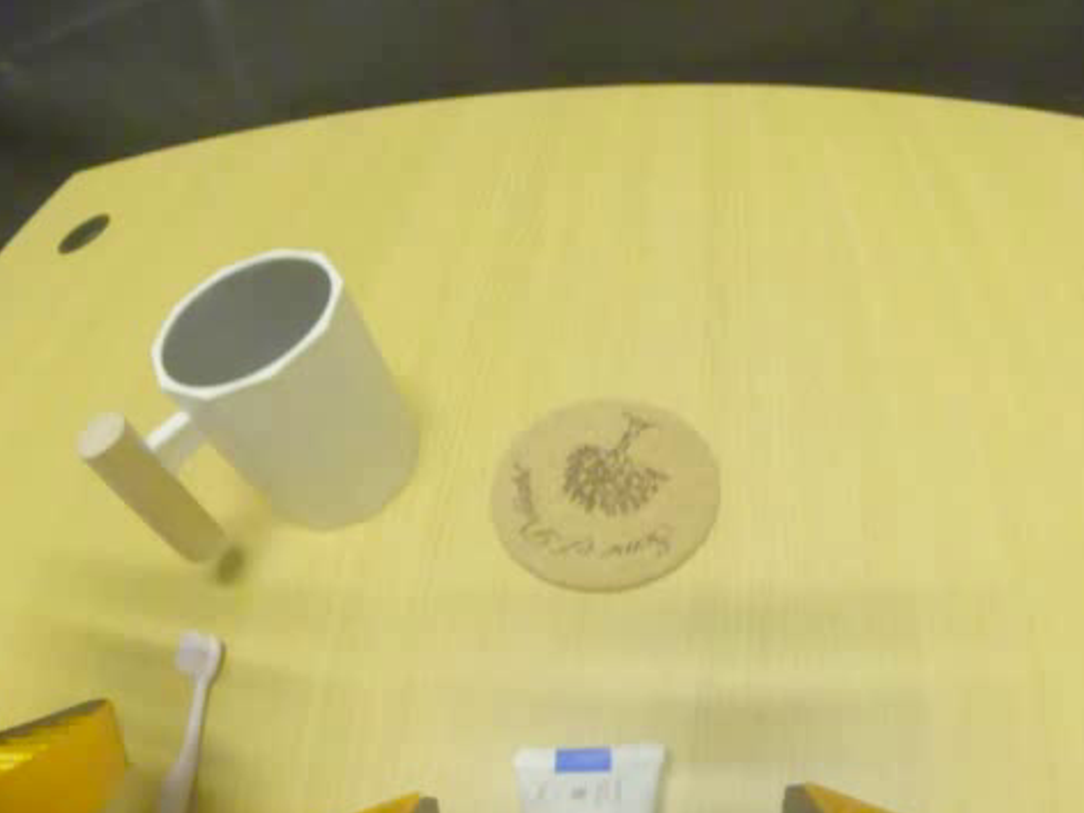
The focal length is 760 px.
Suppose each object is pasted where the other one was. Is the white cup at (291,388) now to the left or right of the toothpaste at (588,786)? Right.
To fix the centring error on the toothbrush at (199,652), should the camera be rotated left or right? Left.
With a gradient filter shading the lower part of the frame, which of the toothbrush at (199,652) or the toothpaste at (588,786) receives heavier shading? The toothpaste.
Suppose two grippers wait at opposite side edges of the image. Which one, left or right, has the longer reach to the white cup at (291,388)? Right.
After applying np.flipud to the image, which would appear higher, the toothbrush at (199,652) or the toothpaste at (588,786)? The toothpaste.
